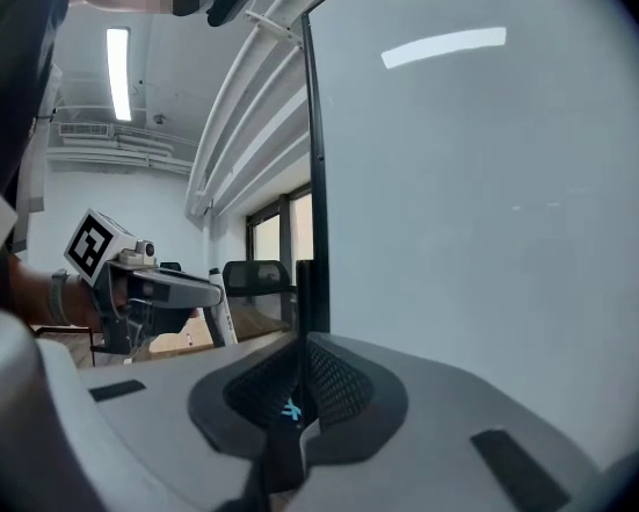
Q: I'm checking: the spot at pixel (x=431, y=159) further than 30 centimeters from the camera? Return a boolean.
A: false
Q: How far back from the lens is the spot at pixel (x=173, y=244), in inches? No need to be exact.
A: Its depth is about 90 inches.
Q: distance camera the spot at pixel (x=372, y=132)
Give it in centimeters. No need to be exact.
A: That's 15 centimeters.
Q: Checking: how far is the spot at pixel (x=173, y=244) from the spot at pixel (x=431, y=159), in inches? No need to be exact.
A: Around 130 inches, point to point.
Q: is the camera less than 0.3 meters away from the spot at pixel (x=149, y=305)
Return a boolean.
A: true
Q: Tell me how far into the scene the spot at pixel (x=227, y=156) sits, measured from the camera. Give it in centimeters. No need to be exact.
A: 115 centimeters, roughly.
